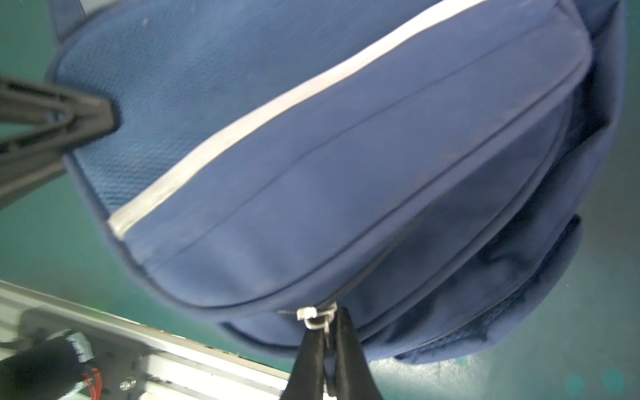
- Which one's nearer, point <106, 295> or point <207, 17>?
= point <207, 17>
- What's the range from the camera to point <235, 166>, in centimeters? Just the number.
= 8.0
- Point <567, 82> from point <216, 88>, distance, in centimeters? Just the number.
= 14.4
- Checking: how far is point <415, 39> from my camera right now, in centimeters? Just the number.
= 9.3
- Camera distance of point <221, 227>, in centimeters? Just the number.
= 7.7
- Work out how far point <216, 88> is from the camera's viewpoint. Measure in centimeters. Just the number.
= 9.0
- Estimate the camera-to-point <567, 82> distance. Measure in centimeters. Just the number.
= 9.2
